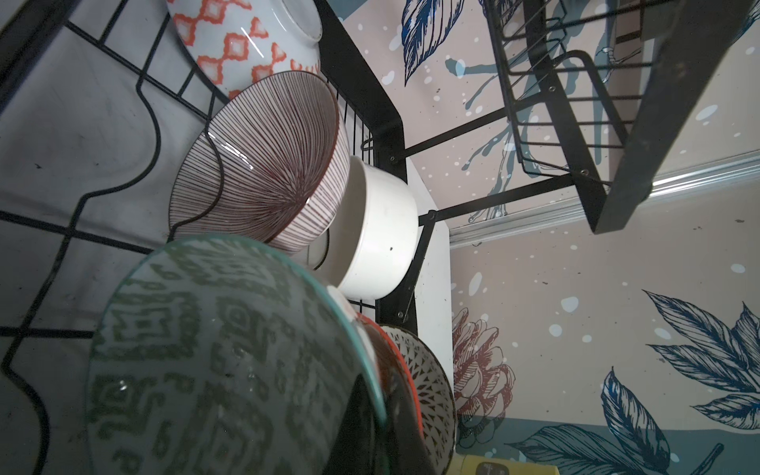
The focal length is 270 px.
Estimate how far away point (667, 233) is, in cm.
53.4
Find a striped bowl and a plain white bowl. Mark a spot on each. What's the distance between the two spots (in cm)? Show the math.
Striped bowl: pixel (278, 135), depth: about 18.0 cm
Plain white bowl: pixel (373, 228), depth: about 17.3 cm
Offset across the image: about 8.7 cm
Depth offset = 18.0 - 17.3 = 0.7 cm
Total distance = sqrt(offset across the image^2 + depth offset^2) = sqrt(8.7^2 + 0.7^2) = 8.7 cm
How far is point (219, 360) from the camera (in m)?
0.13
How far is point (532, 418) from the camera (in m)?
0.49
